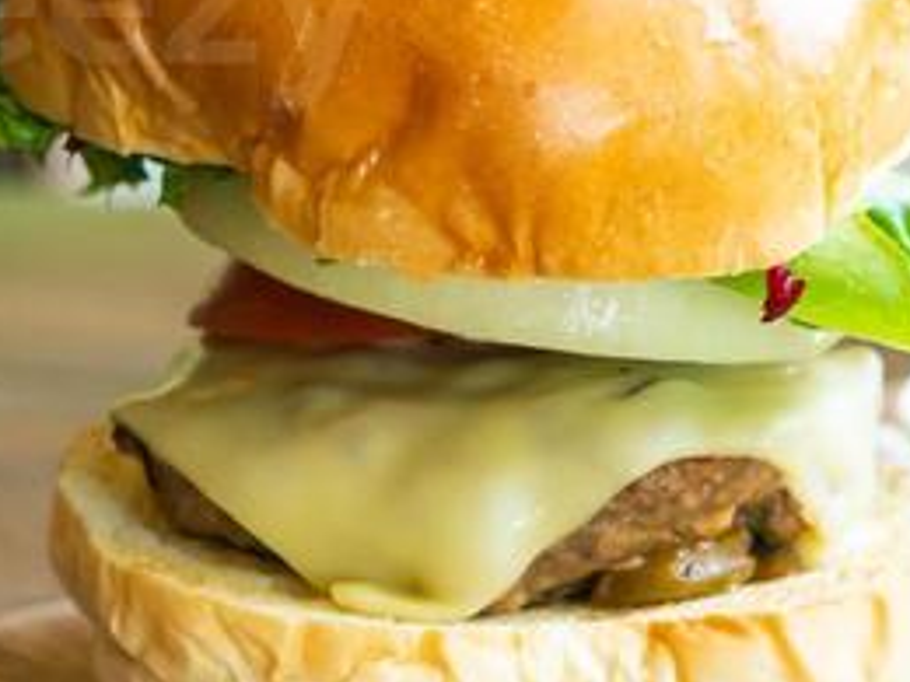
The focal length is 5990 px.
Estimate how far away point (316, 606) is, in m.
0.619
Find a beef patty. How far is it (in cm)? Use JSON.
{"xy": [603, 550], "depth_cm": 63.2}
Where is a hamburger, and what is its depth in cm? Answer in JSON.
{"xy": [509, 264], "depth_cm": 60.8}
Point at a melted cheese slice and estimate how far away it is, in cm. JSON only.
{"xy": [481, 452], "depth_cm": 62.6}
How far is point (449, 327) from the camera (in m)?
0.622
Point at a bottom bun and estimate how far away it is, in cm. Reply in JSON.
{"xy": [509, 676], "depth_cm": 61.1}
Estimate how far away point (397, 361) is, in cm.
64.7
